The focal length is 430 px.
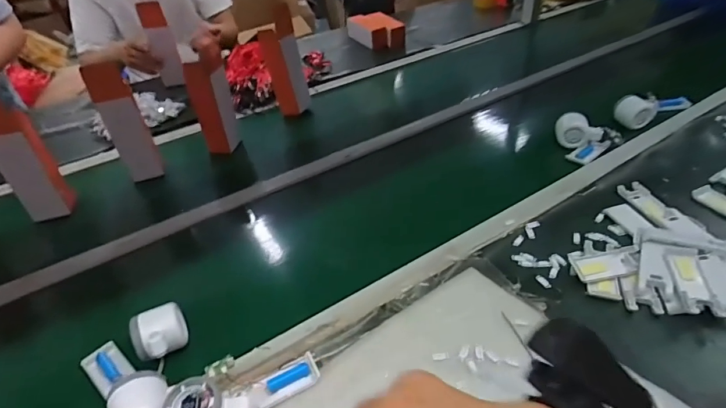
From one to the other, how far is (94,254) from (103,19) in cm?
103.1

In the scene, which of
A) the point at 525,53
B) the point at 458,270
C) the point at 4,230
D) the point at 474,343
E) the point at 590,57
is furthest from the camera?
the point at 525,53

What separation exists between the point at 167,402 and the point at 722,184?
890mm

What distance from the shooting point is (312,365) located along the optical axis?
1.638 feet

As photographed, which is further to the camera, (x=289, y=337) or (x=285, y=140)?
(x=285, y=140)

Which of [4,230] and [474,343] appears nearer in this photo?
[474,343]

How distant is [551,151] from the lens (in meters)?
0.866

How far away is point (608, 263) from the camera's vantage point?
0.601 meters

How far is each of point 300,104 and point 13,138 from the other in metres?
0.551

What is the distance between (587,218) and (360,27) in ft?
3.285

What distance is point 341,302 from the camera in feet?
1.975

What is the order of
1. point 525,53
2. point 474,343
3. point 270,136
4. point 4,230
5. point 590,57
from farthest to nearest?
point 525,53 > point 590,57 > point 270,136 > point 4,230 > point 474,343

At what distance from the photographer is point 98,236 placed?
0.871 metres

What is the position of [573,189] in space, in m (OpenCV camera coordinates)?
(0.364, -0.026, 0.743)

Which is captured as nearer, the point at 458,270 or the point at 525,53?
the point at 458,270

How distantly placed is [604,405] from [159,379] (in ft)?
1.469

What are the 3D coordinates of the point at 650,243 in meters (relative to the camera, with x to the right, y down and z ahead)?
(0.400, 0.055, 0.597)

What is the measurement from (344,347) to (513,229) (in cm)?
32.5

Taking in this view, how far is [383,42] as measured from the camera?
1.373 metres

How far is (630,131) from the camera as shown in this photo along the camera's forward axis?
915 millimetres

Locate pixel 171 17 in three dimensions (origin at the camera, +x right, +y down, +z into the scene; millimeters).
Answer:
(-649, -634, 1456)

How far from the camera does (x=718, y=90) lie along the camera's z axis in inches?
38.99

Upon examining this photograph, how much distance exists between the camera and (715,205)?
2.323 ft
